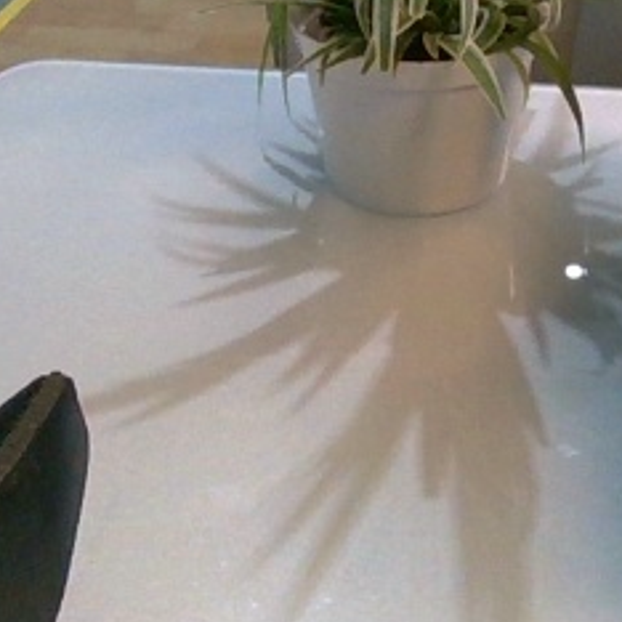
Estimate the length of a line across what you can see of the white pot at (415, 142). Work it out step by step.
True span ≈ 13.0 cm
Edges: (322, 140), (511, 134)
Apparent span = √((511 − 322)² + (140 − 134)²) = 189 px
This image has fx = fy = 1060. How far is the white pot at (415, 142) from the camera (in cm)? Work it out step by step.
Depth = focal length × true span ÷ apparent span = 1060 × 13.0 ÷ 189 = 72.9 cm
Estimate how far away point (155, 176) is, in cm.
79.7
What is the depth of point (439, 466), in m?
0.55
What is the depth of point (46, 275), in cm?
69.3
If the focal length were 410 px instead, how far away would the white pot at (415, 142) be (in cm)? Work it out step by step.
Depth = focal length × true span ÷ apparent span = 410 × 13.0 ÷ 189 = 28.2 cm
